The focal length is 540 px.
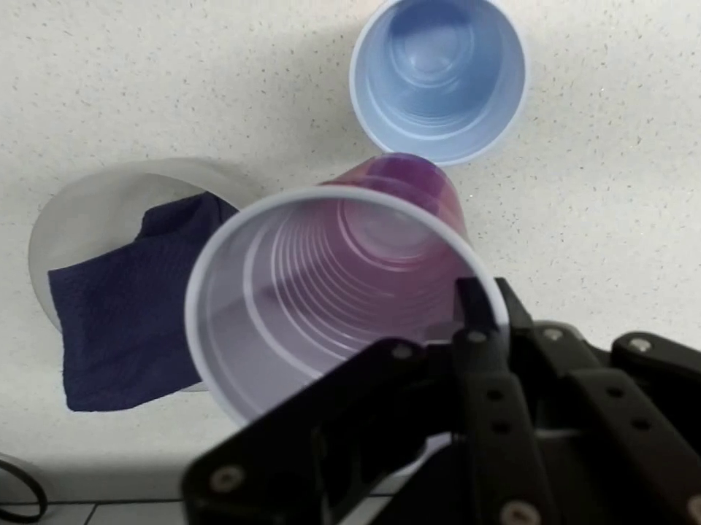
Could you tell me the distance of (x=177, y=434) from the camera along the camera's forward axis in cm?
60.9

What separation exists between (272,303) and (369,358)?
9.0 cm

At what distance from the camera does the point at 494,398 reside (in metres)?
0.095

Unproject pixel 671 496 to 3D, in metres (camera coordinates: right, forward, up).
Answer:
(0.043, 0.068, -0.031)

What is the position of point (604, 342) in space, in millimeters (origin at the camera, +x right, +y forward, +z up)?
(242, 494, -76)

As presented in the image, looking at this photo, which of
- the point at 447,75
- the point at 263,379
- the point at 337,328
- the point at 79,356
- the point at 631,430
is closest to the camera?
the point at 631,430

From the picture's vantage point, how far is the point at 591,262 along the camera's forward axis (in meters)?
0.455

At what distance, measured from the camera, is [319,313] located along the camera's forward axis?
21.8 centimetres

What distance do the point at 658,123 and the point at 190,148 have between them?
0.368 metres

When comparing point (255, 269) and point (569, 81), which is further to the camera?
point (569, 81)

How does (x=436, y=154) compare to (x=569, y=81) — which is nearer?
(x=436, y=154)

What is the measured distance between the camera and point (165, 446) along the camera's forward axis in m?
0.621

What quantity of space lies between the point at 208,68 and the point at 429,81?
0.168 m

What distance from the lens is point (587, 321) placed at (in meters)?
0.485

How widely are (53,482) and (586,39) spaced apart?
2.446 feet

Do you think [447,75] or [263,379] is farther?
[447,75]

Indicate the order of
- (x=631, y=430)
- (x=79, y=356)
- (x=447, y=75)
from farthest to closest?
(x=79, y=356), (x=447, y=75), (x=631, y=430)

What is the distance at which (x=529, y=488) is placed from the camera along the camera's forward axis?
0.072 m

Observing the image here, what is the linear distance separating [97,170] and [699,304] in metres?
0.540

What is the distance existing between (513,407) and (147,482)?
668 mm

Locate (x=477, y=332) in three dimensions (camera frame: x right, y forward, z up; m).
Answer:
(0.031, 0.128, -0.017)

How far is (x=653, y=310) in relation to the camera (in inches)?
18.54

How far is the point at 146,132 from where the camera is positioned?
445 mm
